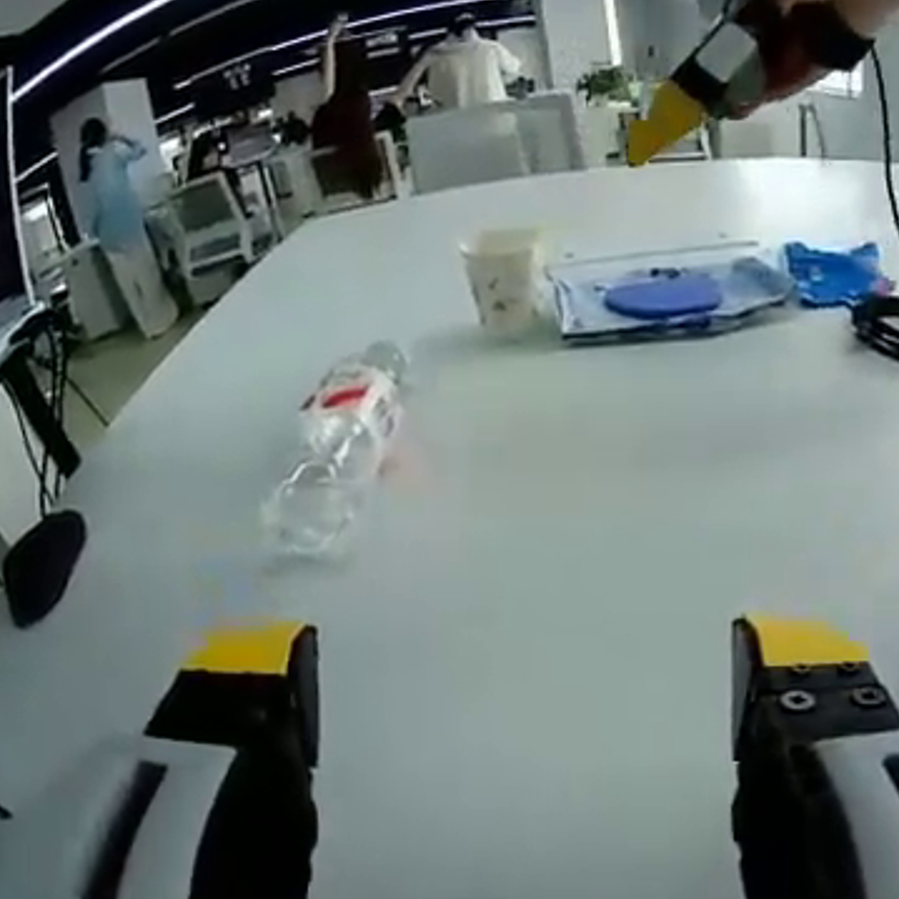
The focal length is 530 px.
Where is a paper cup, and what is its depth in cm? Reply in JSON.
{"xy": [509, 276], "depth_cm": 40.4}
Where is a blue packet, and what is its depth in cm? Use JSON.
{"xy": [672, 291], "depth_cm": 46.3}
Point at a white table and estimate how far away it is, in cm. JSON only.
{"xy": [559, 524], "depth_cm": 26.6}
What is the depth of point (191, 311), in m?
3.20
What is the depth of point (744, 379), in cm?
35.0
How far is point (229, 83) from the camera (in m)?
2.69
